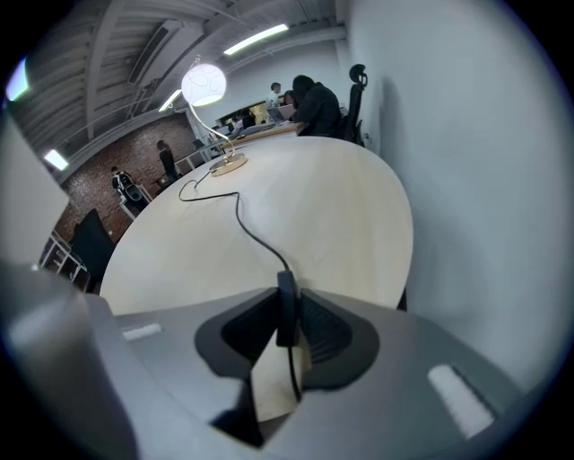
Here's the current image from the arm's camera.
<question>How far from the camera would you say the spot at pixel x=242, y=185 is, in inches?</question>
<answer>approximately 12.5in</answer>
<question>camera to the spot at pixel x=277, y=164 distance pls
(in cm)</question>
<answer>approximately 36.6cm</answer>
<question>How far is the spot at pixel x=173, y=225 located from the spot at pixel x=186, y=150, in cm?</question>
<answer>approximately 548.8cm</answer>
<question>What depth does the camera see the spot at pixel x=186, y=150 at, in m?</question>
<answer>approximately 3.807m</answer>
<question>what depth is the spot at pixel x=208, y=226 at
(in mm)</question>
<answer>approximately 228mm</answer>
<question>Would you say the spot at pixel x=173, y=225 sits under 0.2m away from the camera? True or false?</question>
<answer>false</answer>
